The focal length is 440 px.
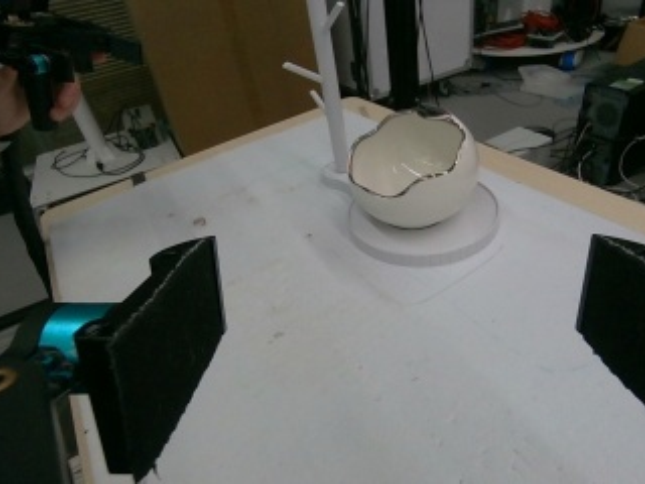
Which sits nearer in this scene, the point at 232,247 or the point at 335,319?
the point at 335,319

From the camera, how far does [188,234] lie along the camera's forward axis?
55.0cm

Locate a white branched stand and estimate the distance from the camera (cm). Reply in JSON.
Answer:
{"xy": [327, 69], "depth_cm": 50.6}

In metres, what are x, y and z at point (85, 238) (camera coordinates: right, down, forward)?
(-0.303, -0.004, 0.585)

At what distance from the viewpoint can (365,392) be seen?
1.073 feet

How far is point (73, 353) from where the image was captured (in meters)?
0.07

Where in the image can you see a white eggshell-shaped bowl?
[414, 170]

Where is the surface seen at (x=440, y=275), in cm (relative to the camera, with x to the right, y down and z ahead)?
(11.3, 3.2, 41.2)

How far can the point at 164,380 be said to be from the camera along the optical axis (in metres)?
0.08

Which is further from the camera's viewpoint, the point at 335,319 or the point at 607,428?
the point at 335,319

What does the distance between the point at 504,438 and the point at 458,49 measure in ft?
8.20

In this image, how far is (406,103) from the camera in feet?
5.29

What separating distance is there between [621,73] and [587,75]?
1091 mm

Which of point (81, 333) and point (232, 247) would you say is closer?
point (81, 333)

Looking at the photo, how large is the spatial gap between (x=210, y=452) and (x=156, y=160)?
202.4cm

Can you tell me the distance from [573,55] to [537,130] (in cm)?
94.4

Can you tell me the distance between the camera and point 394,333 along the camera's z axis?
1.202 feet

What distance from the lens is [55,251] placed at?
1.883 ft

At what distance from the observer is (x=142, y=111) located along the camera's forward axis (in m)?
2.39
